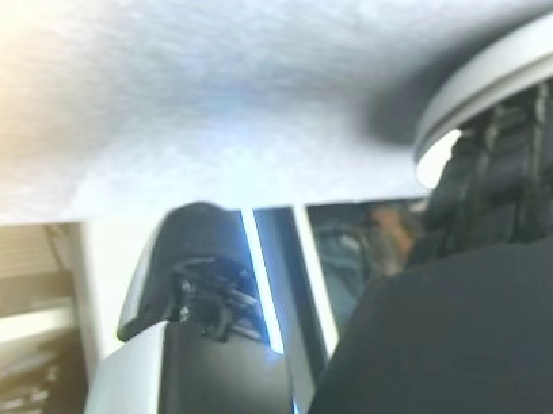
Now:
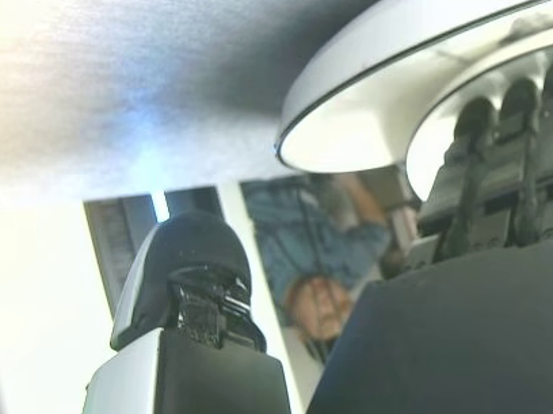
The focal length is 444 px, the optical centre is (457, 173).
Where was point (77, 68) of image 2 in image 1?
[298, 87]
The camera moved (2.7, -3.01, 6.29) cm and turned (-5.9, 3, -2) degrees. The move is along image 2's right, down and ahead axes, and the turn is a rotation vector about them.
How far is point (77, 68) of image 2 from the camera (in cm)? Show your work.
Match in image 1: (298, 87)
Lens distortion: small
Without the rotation = (298, 87) rotated by (5.9, -3, 2) degrees = (271, 30)
Shift in x = 271 - 77 = 194 px
Pixels from centre = 271 - 457 = -186 px
Depth = (focal length × move right - pixels from centre × move ahead) / shift = (444 × 2.7 - (-186) × 6.29) / 194 = (1198.8 - (-1169.94)) / 194 = 2368.74 / 194 = 12.2 cm
